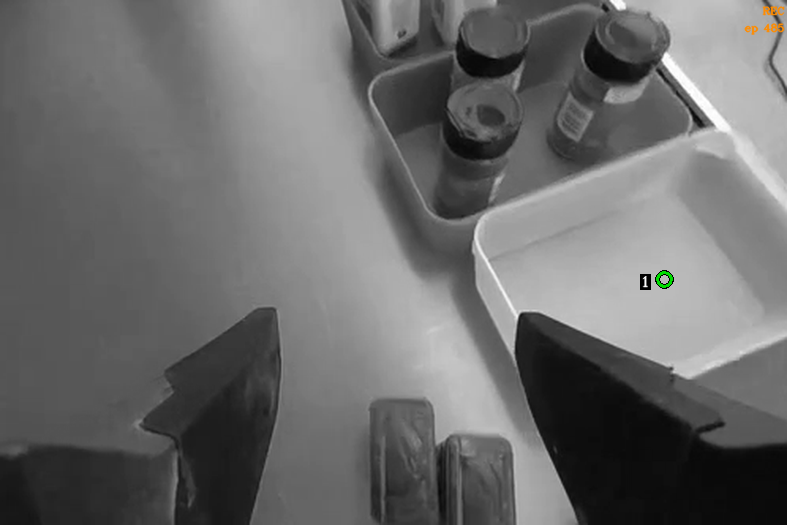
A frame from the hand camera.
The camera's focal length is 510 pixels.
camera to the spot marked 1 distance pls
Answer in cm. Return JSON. {"value_cm": 35.1}
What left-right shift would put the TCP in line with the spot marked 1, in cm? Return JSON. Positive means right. {"right_cm": 20.2}
